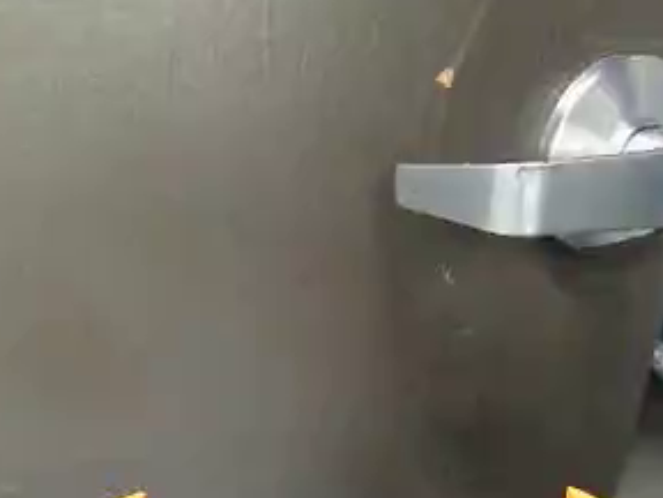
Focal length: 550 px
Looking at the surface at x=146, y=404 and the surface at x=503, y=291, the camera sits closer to the surface at x=146, y=404.
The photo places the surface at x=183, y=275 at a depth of 21 centimetres.
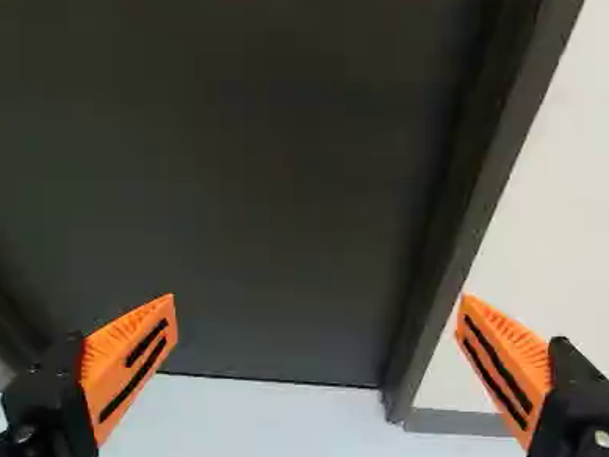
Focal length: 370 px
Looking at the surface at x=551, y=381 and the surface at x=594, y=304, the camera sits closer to the surface at x=551, y=381.
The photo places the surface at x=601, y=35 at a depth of 37 centimetres.
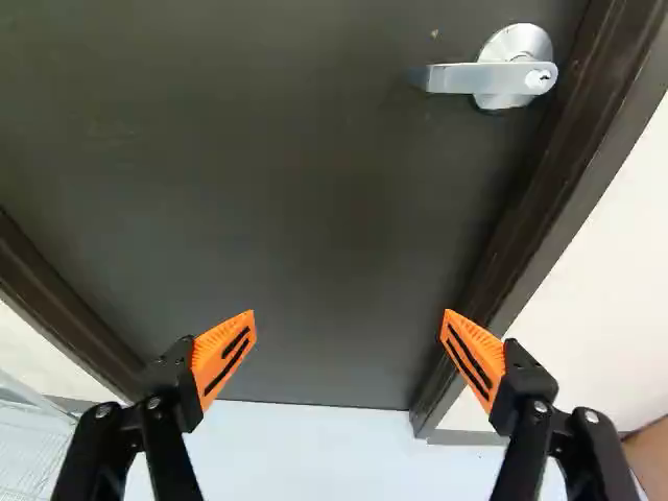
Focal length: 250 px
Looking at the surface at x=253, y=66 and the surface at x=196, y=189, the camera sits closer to the surface at x=253, y=66.
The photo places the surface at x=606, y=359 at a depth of 55 centimetres.
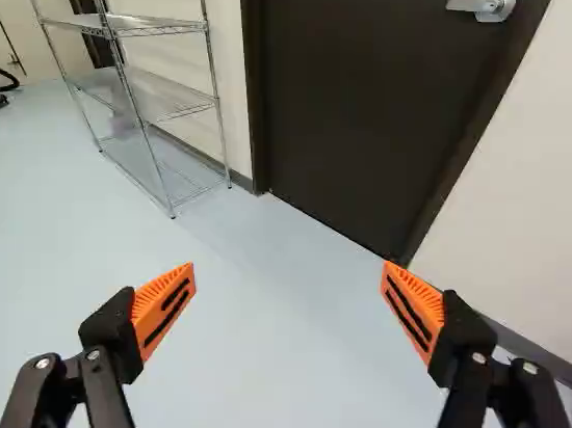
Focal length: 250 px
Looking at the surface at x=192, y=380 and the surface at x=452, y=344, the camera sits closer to the surface at x=452, y=344.
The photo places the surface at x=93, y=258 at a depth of 120 centimetres.
